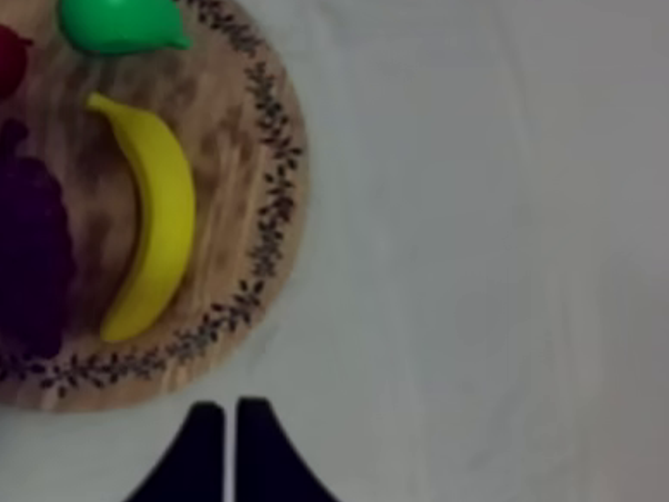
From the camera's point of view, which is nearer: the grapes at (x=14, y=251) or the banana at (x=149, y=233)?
the grapes
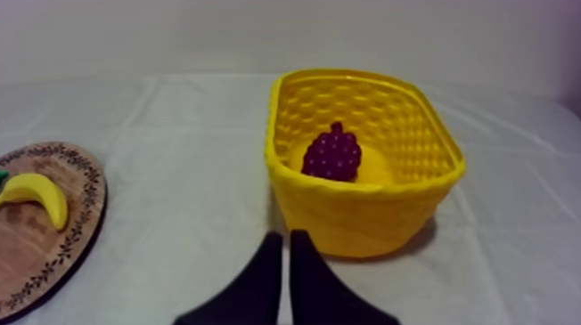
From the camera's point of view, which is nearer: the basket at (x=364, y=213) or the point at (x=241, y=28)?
the basket at (x=364, y=213)
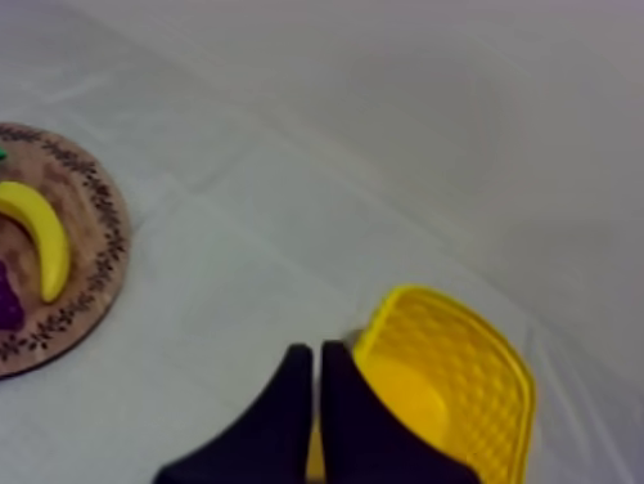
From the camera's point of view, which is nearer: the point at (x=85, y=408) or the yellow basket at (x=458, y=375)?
the point at (x=85, y=408)
